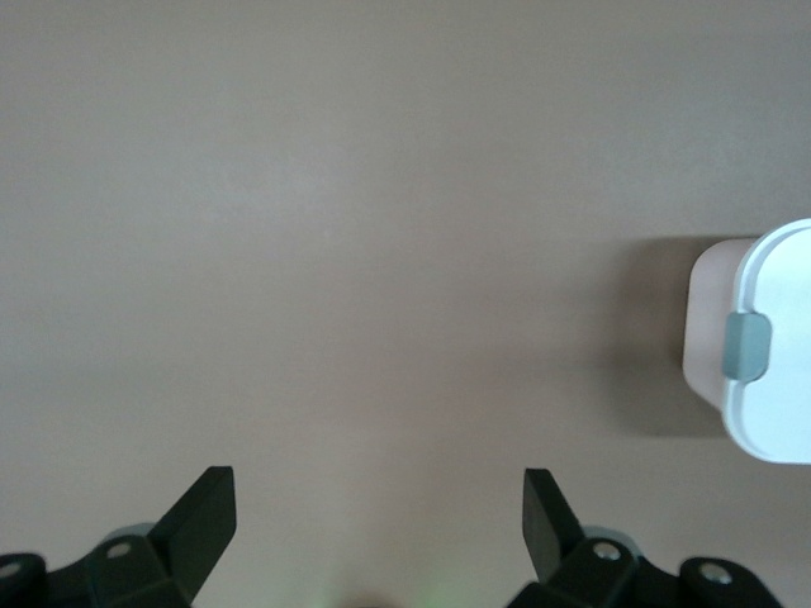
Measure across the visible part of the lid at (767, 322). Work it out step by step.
True size ~ 22.0 cm
Edges: (767, 234), (767, 460)
Size in pixels = 460 - 234 = 226 px
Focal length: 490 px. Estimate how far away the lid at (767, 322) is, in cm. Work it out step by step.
Depth = focal length * true size / size in pixels = 490 * 22.0 / 226 = 47.7 cm
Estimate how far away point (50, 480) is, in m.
0.669
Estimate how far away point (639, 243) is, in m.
0.600
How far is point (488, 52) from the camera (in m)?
0.570
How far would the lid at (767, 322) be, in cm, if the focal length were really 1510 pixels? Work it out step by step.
Depth = focal length * true size / size in pixels = 1510 * 22.0 / 226 = 147.0 cm
